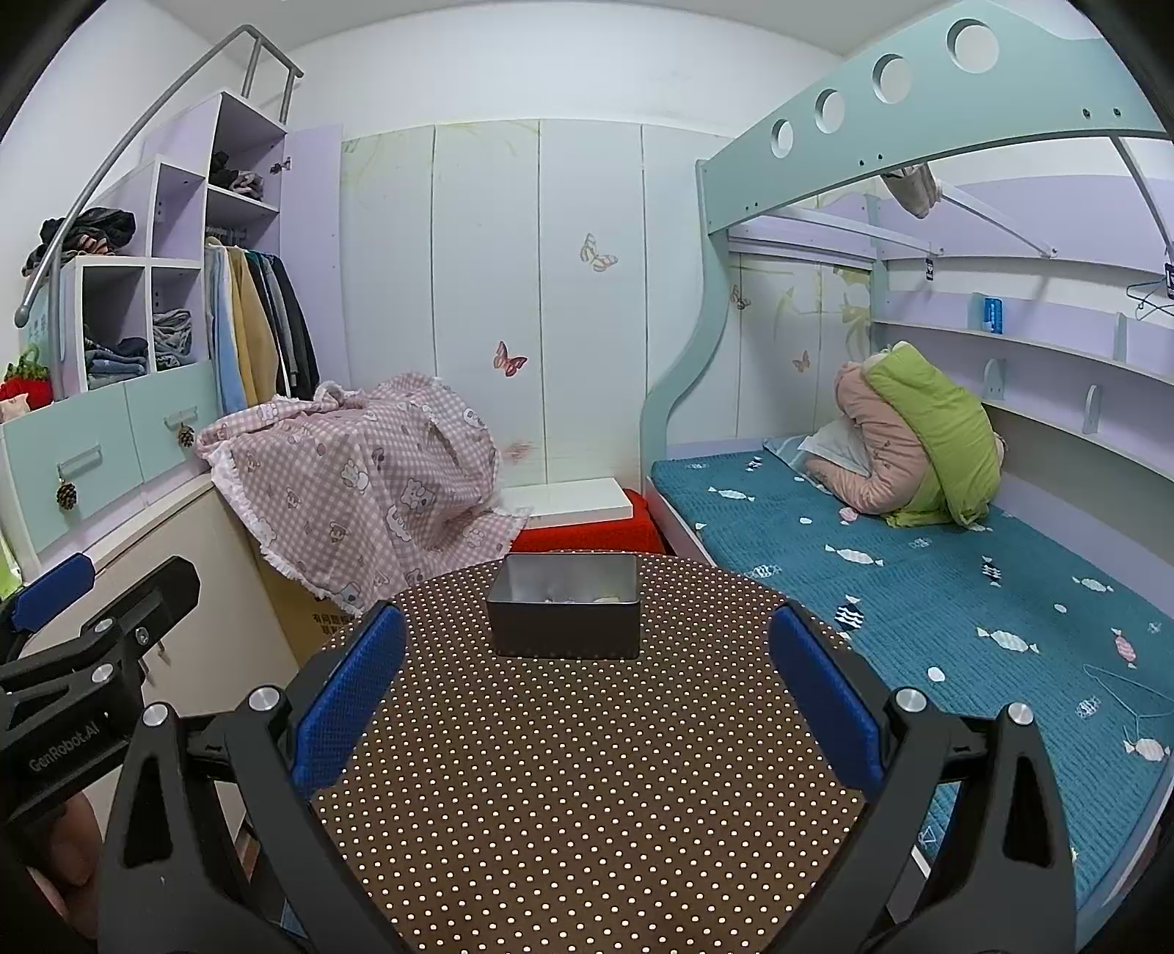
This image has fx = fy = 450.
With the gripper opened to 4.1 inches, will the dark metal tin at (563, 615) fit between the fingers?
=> nope
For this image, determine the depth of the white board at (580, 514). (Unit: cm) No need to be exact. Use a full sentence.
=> Along the camera's viewing axis, the white board at (580, 514) is 152 centimetres out.
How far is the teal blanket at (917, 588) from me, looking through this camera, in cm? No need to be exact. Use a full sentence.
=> The depth of the teal blanket at (917, 588) is 86 centimetres.
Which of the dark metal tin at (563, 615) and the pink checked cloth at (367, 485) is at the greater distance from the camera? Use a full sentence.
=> Of the dark metal tin at (563, 615) and the pink checked cloth at (367, 485), the more remote from the camera is the pink checked cloth.
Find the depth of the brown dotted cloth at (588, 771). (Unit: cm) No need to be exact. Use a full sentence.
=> The range from the camera to the brown dotted cloth at (588, 771) is 29 centimetres.
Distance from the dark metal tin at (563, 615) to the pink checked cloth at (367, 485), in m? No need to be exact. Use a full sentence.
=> The real-world distance between the pink checked cloth at (367, 485) and the dark metal tin at (563, 615) is approximately 0.69 metres.
